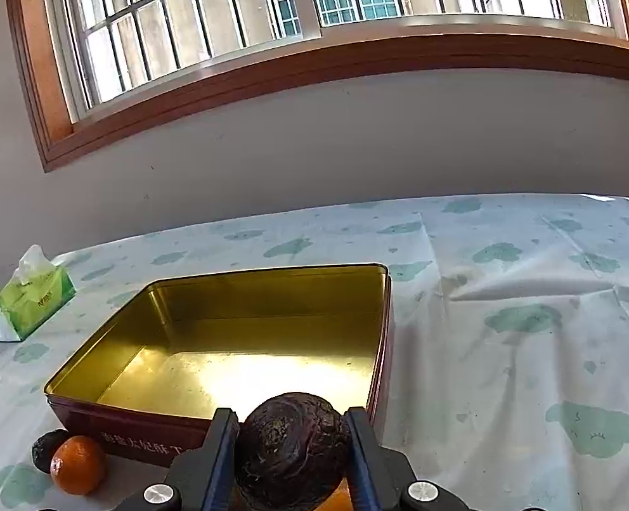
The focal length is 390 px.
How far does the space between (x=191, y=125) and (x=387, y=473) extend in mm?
817

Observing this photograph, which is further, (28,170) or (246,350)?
(28,170)

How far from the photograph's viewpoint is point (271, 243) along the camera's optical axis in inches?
21.81

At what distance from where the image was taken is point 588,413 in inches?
7.34

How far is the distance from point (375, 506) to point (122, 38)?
1256 mm

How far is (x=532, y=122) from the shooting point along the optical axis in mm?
619

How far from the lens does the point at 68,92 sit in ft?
2.967

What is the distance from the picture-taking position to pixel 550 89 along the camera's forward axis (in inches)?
22.94

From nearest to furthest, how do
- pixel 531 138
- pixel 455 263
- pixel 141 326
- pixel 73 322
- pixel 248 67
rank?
pixel 141 326
pixel 455 263
pixel 73 322
pixel 531 138
pixel 248 67

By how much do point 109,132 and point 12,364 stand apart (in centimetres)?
62.4

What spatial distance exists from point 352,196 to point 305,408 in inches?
26.85

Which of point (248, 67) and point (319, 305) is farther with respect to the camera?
point (248, 67)

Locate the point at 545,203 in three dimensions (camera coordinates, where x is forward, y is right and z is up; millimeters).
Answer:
(540, 365, 96)

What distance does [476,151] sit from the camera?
2.198 ft

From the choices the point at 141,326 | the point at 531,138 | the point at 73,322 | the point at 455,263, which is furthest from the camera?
the point at 531,138

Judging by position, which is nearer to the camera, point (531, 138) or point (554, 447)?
point (554, 447)

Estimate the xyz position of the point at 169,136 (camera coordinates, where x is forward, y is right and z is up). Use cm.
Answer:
(79.1, -31.0, 27.1)

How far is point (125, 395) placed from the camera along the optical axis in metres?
0.284

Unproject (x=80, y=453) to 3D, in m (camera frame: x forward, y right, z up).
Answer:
(0.186, -0.145, -0.118)

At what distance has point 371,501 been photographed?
2.70 inches

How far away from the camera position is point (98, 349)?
0.289m

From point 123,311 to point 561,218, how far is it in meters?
0.562
